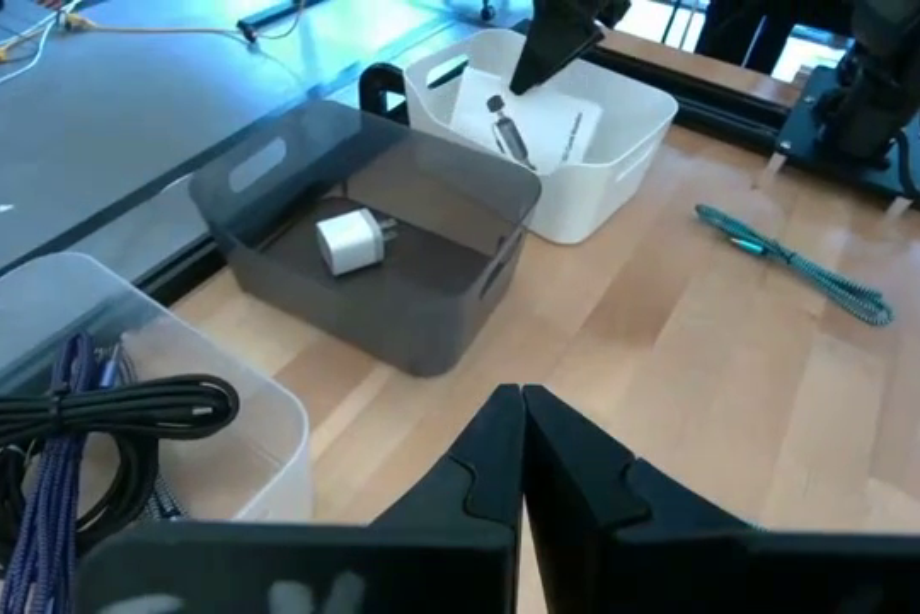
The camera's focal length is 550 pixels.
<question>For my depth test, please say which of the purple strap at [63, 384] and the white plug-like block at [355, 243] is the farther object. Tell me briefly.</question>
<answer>The white plug-like block, by depth.</answer>
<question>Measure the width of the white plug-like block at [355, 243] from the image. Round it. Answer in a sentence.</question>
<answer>I'd put it at 5 centimeters.</answer>
